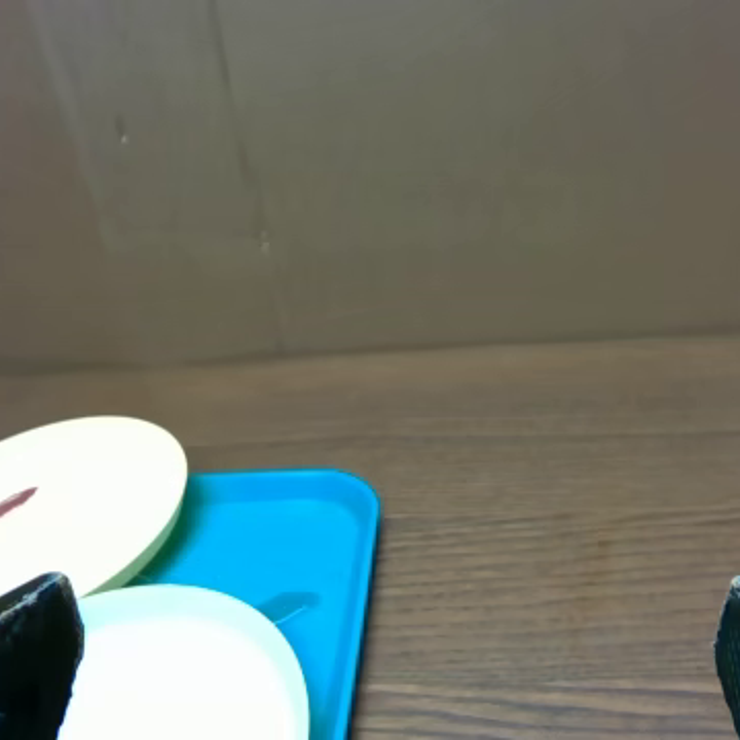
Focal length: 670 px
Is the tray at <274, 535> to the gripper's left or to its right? left
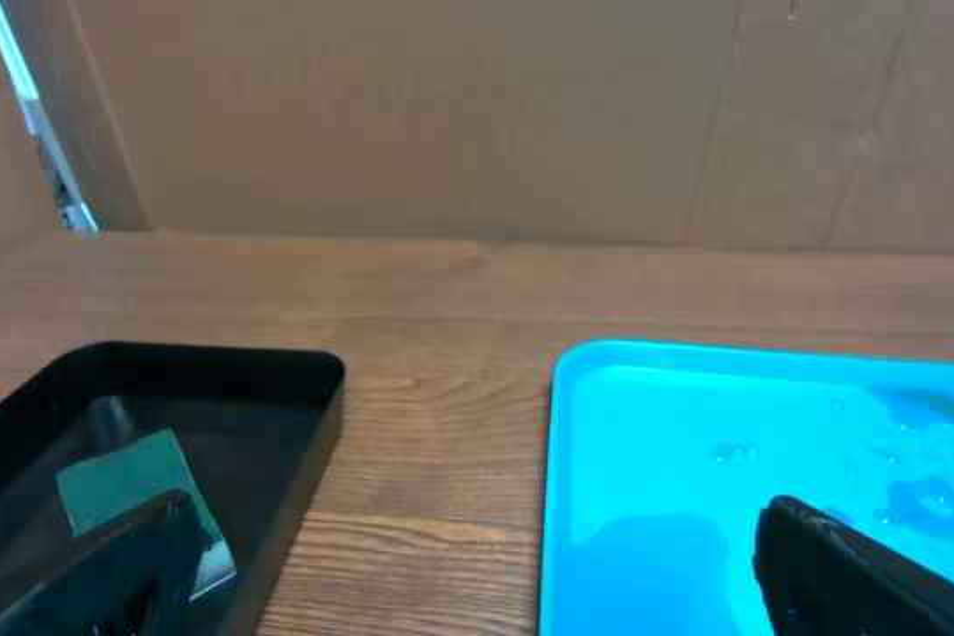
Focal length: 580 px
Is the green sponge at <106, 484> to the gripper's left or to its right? left
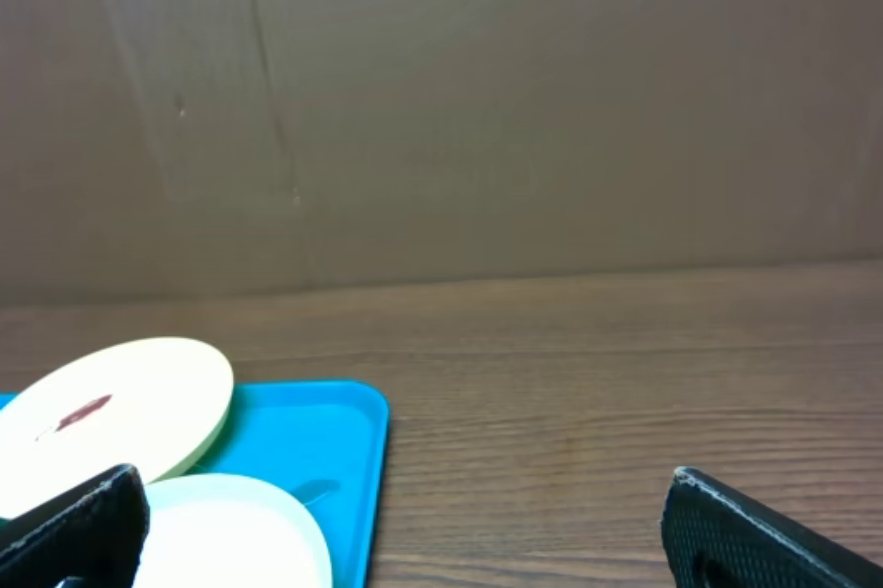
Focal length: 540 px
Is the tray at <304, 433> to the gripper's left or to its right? left
